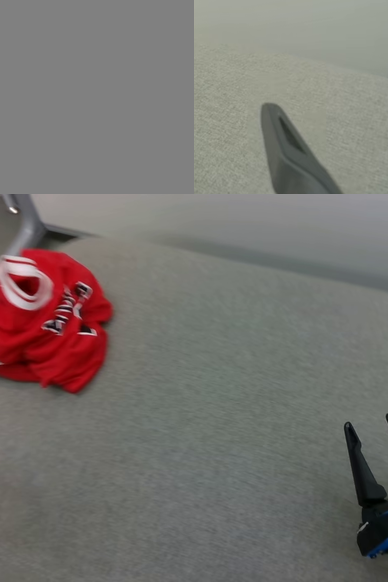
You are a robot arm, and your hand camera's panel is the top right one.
[request] Does the spot at (324,115) sit beyond the 50 cm mark from the camera? Answer yes or no.
[reply] no
[request] i need the depth for the spot at (306,118)
Roughly is fine.
[reply] 27 cm
[request] Distance of the spot at (352,60) from the lens? Roughly is fine.
[reply] 66 cm
[request] Give the depth of the spot at (332,108) relative to the camera. Roughly is fine.
[reply] 29 cm
[request] Which object has the greater depth, the spot at (212,140) or the spot at (197,56)?
[reply] the spot at (197,56)
[request] Find the depth of the spot at (280,70). Roughly is fine.
[reply] 34 cm
